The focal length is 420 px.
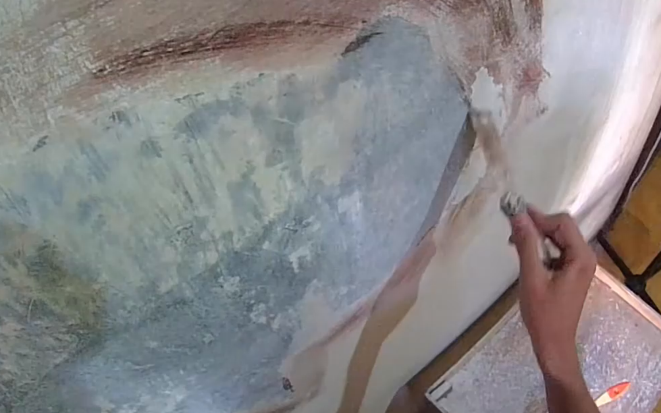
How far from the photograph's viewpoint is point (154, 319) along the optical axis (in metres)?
0.278

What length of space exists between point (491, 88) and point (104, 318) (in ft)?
1.253

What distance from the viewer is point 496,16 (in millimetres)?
303

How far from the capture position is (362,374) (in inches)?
24.74

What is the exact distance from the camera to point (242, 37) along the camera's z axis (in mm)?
198

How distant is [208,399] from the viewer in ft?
1.279

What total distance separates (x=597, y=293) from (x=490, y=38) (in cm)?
82.7

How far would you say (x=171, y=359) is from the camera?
1.039 feet

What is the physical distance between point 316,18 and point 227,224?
0.142m

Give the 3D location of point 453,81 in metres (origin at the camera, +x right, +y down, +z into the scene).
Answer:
(0.101, -0.105, 0.325)

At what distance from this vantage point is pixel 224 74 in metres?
0.204

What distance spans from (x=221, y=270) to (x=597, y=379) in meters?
0.874

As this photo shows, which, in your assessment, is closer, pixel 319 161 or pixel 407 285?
pixel 319 161

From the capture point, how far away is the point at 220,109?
217mm

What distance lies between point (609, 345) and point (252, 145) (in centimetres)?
93.4

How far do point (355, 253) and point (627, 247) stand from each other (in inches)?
70.39

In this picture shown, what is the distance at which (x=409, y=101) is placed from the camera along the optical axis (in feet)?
1.012

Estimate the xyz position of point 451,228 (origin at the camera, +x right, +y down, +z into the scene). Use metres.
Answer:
(0.150, 0.028, 0.502)

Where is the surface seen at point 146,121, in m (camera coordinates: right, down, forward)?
(-0.094, -0.041, 0.192)
